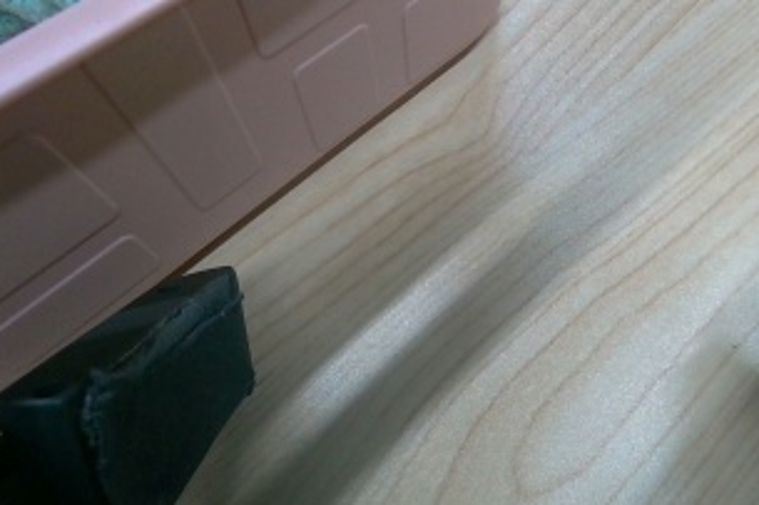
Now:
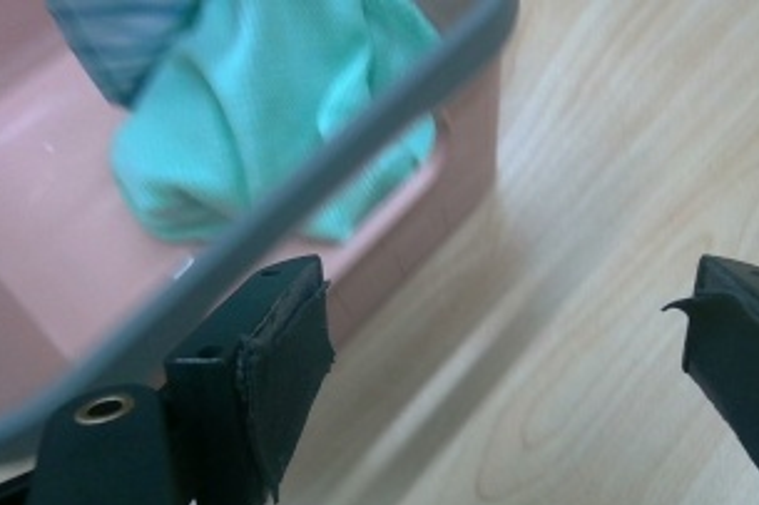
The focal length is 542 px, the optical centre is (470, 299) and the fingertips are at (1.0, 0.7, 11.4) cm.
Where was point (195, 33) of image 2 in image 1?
out of view
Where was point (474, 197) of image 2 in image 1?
[460, 41]
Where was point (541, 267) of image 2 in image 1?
[568, 164]
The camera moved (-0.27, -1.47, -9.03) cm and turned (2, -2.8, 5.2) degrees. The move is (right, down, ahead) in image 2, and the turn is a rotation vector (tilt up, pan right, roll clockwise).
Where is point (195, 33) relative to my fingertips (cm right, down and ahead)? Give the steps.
In image 1: out of view, so can't triangulate
Estimated depth: about 19.0 cm
Right of the camera: about -9.8 cm
Down from the camera: about -9.4 cm
From the fingertips = (right, down, depth) - fingertips = (-9.8, -9.4, 19.0) - (1.0, 0.7, 11.4) = (-10.8, -10.1, 7.6) cm
If I closed now, would that point be between the fingertips? no
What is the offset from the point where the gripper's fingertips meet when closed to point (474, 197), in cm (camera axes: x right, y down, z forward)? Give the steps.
In image 1: (460, 41)
Lens distortion: small
Without the rotation = (460, 41) rotated by (-2, 2.8, -5.2) degrees = (464, 65)
Shift in y = 65 - 197 = -132 px
Pixels from centre = 65 - 299 = -234 px
Depth = (focal length * move down - pixels from centre * move ahead) / shift = (542 * (-1.47) - (-234) * (-9.03)) / (-132) = (-796.74 - 2113.02) / (-132) = -2909.76 / (-132) = 22.0 cm
Right of the camera = (x - centre x) * depth / focal length = (474 - 470) * 22.0 / 542 = 0.2 cm
Down from the camera = (y - centre y) * depth / focal length = (197 - 299) * 22.0 / 542 = -4.1 cm
From the fingertips = (right, down, depth) - fingertips = (0.2, -4.1, 22.0) - (1.0, 0.7, 11.4) = (-0.8, -4.8, 10.6) cm
If I closed now, would that point be between the fingertips? no
